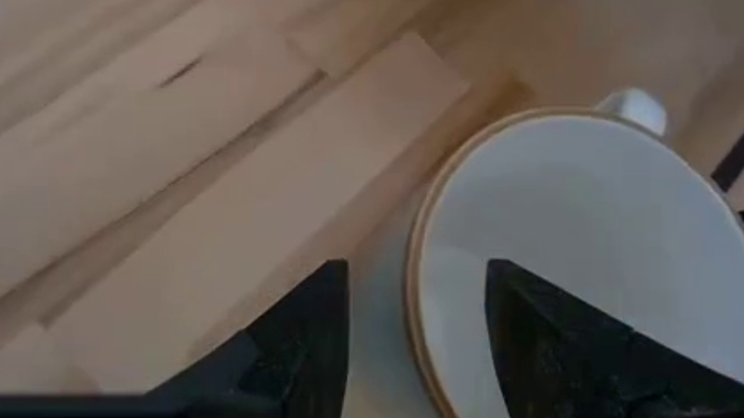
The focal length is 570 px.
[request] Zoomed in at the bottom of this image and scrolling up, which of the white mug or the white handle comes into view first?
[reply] the white mug
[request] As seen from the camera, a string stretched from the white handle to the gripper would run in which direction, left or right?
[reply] left
